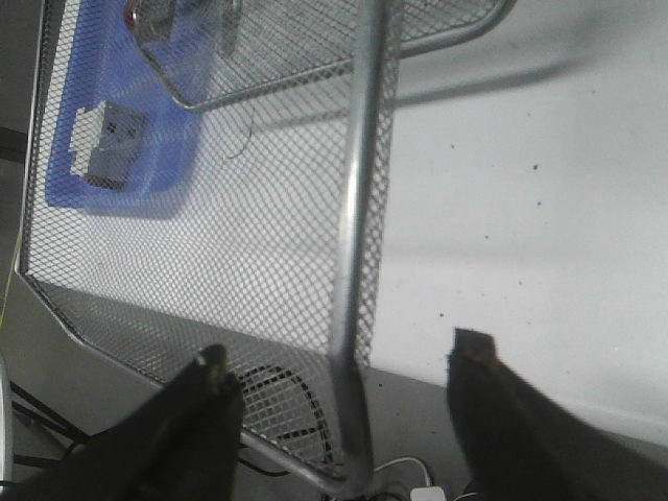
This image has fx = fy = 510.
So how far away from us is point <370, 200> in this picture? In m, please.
about 0.099 m

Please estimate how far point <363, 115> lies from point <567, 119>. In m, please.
about 0.134 m

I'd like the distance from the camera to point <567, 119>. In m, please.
about 0.200 m

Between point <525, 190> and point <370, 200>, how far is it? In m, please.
about 0.128 m

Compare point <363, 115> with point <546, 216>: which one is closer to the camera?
point <363, 115>

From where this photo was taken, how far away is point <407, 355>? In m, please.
about 0.232 m

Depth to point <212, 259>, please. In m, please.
about 0.358 m

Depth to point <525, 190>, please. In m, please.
about 0.206 m

